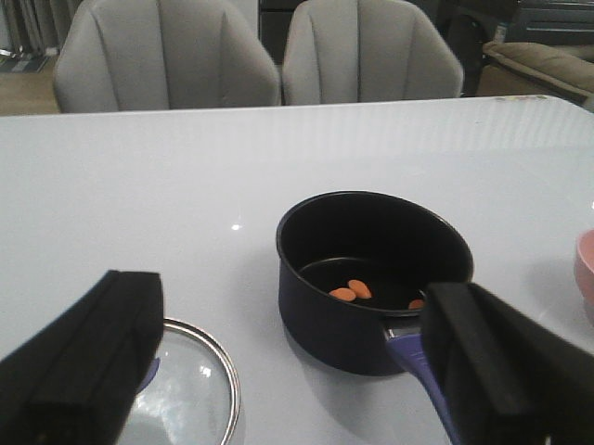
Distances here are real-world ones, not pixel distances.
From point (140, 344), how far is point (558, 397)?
0.08 meters

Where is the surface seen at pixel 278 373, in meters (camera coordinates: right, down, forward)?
(-0.016, 0.145, 0.392)

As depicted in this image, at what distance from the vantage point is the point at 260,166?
710 millimetres

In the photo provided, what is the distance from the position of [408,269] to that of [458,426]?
1.325 feet

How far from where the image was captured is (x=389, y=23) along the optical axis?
1.20 meters

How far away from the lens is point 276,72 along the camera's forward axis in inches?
40.85

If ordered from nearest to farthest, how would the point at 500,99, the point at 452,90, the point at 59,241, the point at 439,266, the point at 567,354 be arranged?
the point at 567,354, the point at 439,266, the point at 59,241, the point at 500,99, the point at 452,90

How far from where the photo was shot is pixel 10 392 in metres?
0.07

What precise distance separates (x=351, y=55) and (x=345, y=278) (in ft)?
2.80

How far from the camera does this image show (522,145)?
84.9 cm

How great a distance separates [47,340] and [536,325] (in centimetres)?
8.9

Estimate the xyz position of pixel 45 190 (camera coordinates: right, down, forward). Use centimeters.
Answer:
(-33.5, -1.8, 61.4)

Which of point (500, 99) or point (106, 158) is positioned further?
point (500, 99)

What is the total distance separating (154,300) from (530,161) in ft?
2.68

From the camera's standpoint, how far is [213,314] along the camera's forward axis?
17.42 inches

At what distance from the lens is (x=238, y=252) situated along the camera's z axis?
52.5 cm

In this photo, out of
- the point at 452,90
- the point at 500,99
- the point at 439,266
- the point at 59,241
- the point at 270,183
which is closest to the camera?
the point at 439,266

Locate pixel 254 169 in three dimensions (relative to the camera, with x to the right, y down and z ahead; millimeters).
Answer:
(-66, -53, 703)

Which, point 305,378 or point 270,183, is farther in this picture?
point 270,183

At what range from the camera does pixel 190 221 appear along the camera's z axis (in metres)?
0.57

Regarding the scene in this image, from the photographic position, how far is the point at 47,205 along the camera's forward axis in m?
0.58

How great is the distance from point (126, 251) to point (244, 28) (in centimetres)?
70.9

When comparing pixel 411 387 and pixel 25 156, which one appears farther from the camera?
pixel 25 156
